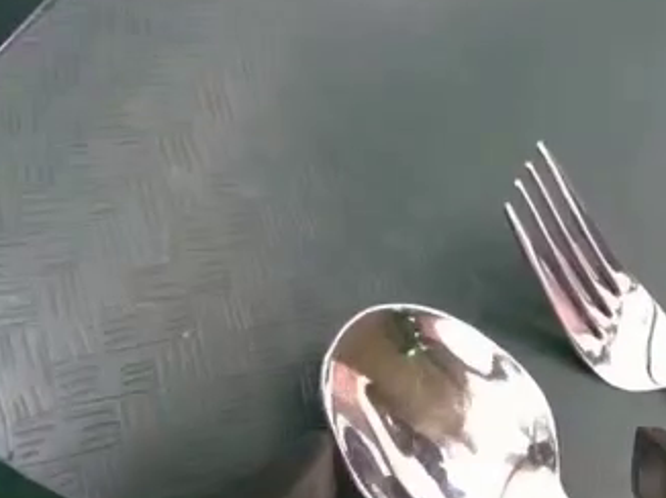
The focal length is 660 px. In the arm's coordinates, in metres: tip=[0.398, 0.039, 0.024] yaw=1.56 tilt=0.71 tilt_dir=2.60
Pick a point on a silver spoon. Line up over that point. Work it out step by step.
Silver spoon: pixel (436, 429)
Spot straight below the gripper: (445, 464)
Error right in the image: about -0.002 m
Error up in the image: about 0.006 m
Image right, in the arm's axes = (cos(yaw), sin(yaw)) = (cos(1.56), sin(1.56)) = (0.011, 1.000)
Image up, in the arm's axes = (-sin(yaw), cos(yaw)) = (-1.000, 0.011)
Move = error right * image right + error up * image up = -0.002 * (0.011, 1.000) + 0.006 * (-1.000, 0.011) = (-0.006, -0.002) m
Target = tip + move = (0.398, 0.039) + (-0.006, -0.002) = (0.392, 0.037) m
Length of the move = sqrt((-0.006)^2 + (-0.002)^2) = 0.006 m
Lined up to begin with (within 0.02 m)? 0.006 < 0.02, so yes
